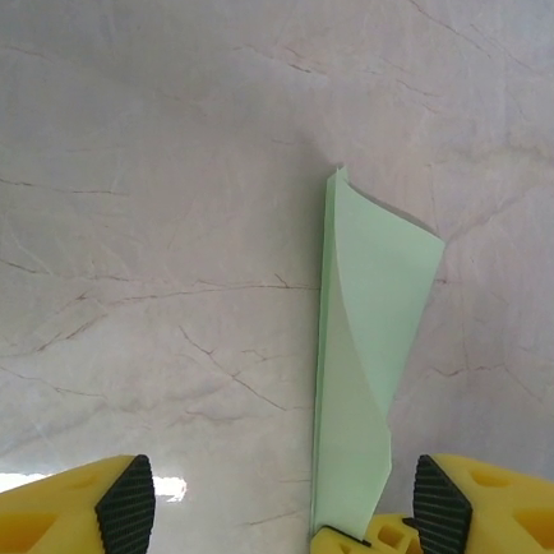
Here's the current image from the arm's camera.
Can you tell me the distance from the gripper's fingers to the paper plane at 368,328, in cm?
13.9 cm
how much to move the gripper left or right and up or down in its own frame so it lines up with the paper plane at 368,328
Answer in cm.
right: 4.0 cm; down: 4.1 cm
